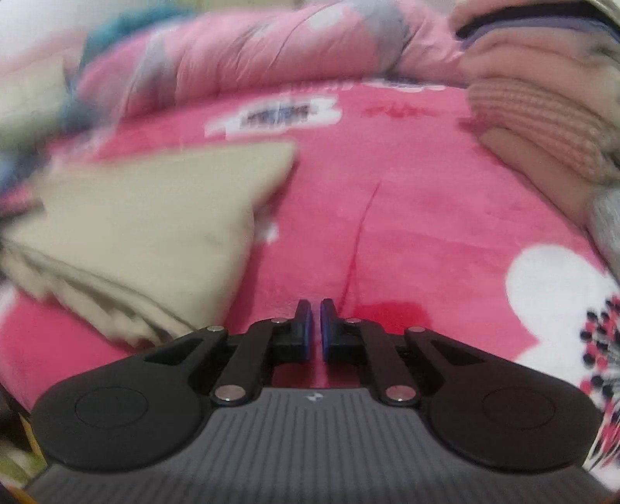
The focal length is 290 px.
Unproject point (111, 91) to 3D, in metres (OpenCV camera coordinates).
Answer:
(-0.601, -0.439, 0.621)

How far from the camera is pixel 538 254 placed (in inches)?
6.67

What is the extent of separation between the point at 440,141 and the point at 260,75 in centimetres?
48.6

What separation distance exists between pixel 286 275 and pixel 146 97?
0.732 metres

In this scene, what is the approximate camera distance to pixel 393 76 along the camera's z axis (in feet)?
2.282

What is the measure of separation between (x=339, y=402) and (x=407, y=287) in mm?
133

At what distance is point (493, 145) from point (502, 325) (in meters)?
0.276

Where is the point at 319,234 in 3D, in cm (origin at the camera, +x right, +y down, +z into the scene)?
(0.5, -0.4, 23.0)

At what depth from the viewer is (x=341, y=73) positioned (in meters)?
0.653

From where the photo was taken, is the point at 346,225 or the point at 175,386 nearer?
the point at 175,386

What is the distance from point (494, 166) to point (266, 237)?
271 millimetres

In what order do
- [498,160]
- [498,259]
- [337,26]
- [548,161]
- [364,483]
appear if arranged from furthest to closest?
[337,26] > [498,160] > [548,161] > [498,259] > [364,483]

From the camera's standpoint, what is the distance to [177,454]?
3.4cm

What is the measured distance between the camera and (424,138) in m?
0.368

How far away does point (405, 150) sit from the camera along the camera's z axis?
344 mm

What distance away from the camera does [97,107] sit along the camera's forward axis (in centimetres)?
63.5

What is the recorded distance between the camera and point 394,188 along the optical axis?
272 mm

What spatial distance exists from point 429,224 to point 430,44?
0.695 metres

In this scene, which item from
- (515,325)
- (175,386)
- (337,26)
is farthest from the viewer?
(337,26)

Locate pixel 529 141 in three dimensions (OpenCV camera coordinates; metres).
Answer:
(0.237, -0.108, 0.242)

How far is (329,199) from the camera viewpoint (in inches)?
10.65

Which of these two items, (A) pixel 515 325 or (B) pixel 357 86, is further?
(B) pixel 357 86

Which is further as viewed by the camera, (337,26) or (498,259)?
(337,26)
